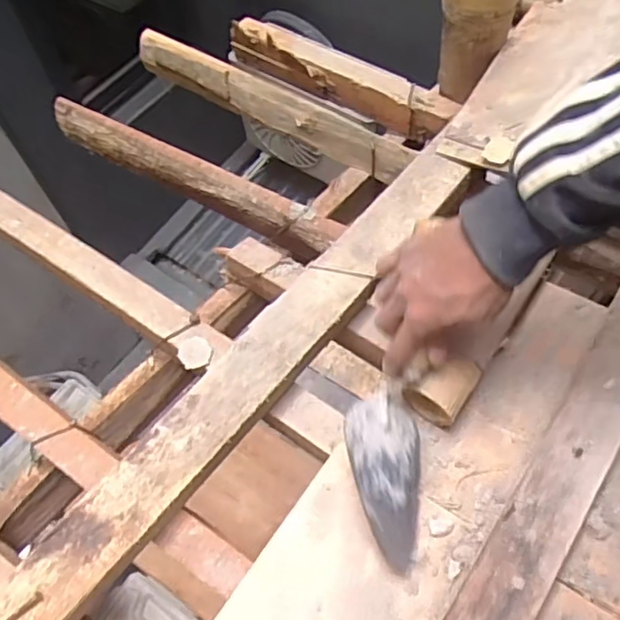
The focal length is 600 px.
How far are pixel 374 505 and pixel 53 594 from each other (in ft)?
0.821

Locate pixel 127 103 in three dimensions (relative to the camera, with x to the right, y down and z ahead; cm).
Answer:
(-78.2, -88.4, 256.3)

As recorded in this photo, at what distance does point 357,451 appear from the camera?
474 mm

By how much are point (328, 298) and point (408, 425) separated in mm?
140

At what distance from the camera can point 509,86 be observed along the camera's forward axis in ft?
2.240

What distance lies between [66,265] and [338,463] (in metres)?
0.373

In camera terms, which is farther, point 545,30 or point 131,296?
point 545,30

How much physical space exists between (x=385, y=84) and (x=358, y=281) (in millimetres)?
344

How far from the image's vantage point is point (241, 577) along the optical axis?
48.4 centimetres

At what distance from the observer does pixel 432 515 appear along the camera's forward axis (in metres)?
0.496

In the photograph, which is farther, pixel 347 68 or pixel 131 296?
pixel 347 68

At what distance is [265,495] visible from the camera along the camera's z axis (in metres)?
2.445

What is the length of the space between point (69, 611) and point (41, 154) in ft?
7.518

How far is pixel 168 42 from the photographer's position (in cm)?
87.4

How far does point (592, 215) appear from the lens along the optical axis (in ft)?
1.217

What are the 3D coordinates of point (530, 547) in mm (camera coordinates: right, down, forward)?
(166, 179, 452)

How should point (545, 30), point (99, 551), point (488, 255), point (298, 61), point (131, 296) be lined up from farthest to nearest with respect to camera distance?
point (298, 61) → point (545, 30) → point (131, 296) → point (99, 551) → point (488, 255)

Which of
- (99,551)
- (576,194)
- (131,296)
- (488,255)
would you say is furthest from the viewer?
(131,296)

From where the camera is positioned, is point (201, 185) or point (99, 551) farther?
point (201, 185)

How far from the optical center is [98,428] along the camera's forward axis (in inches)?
24.64

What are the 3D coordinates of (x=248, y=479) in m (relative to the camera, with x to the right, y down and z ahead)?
(-0.248, 0.689, 2.432)

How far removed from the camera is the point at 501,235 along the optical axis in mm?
397

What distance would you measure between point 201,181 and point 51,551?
1.433 ft
